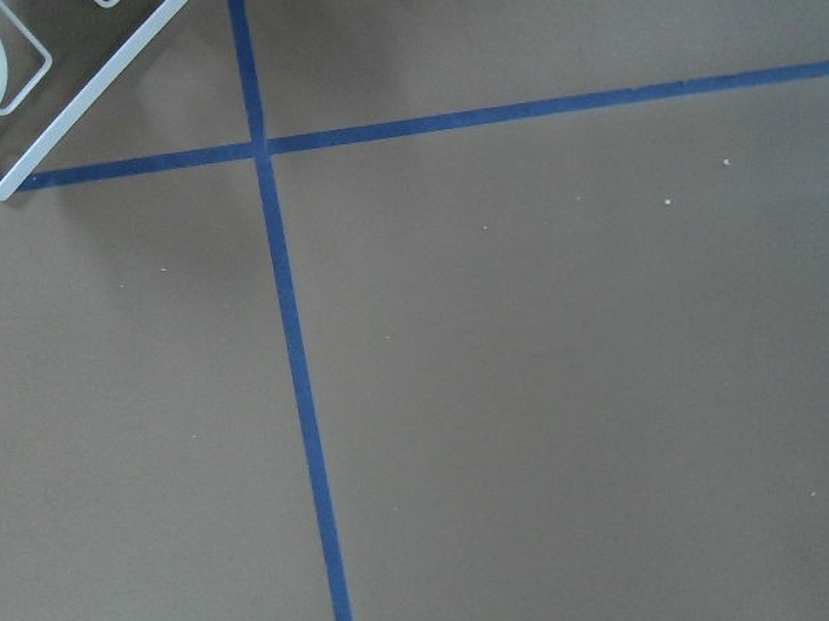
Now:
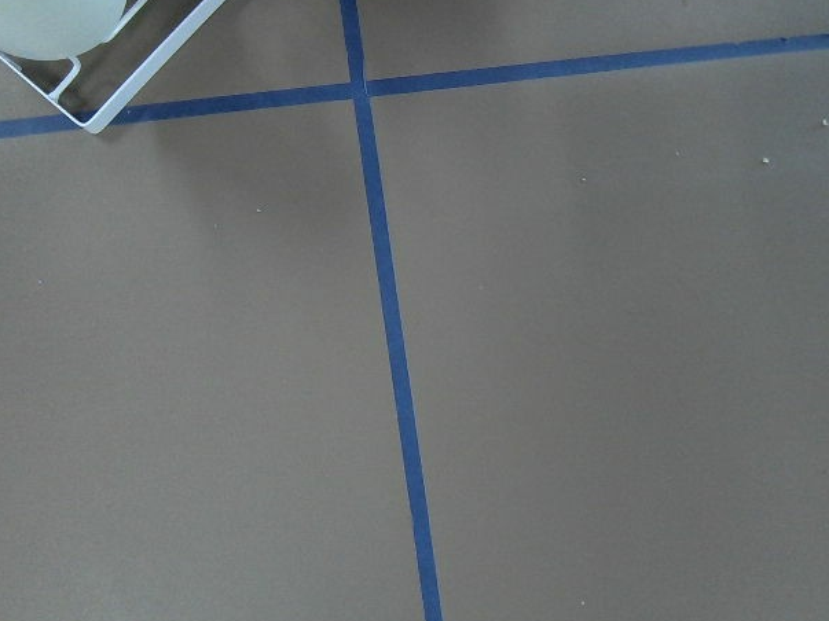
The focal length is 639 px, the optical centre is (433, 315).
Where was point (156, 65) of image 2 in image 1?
[58, 132]
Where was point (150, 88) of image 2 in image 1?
[53, 155]
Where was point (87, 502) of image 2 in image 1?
[1, 561]
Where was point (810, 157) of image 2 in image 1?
[711, 197]
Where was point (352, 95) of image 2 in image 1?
[253, 154]
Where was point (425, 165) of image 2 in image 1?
[327, 220]
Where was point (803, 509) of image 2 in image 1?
[715, 546]
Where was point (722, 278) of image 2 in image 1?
[626, 320]
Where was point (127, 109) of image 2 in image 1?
[32, 176]
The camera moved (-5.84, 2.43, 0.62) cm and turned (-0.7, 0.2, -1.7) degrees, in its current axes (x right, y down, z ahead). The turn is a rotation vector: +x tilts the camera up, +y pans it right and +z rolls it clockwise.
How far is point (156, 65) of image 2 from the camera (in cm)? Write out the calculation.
Same point in image 1: (58, 132)
Lens distortion: small
With the camera's turn undone = (58, 132) rotated by (0.7, -0.2, 1.7) degrees = (59, 112)
Parallax in x = 59 - 156 = -97 px
Pixels from centre = 59 - 433 = -374 px
Depth = (focal length * move right - pixels from centre * move ahead) / parallax = (639 * (-5.84) - (-374) * 0.62) / (-97) = (-3731.76 - (-231.88)) / (-97) = -3499.88 / (-97) = 36.1 cm
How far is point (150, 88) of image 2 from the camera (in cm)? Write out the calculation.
Same point in image 1: (53, 155)
Lens distortion: small
With the camera's turn undone = (53, 155) rotated by (0.7, -0.2, 1.7) degrees = (54, 135)
Parallax in x = 54 - 150 = -96 px
Pixels from centre = 54 - 433 = -379 px
Depth = (focal length * move right - pixels from centre * move ahead) / parallax = (639 * (-5.84) - (-379) * 0.62) / (-96) = (-3731.76 - (-234.98)) / (-96) = -3496.78 / (-96) = 36.4 cm
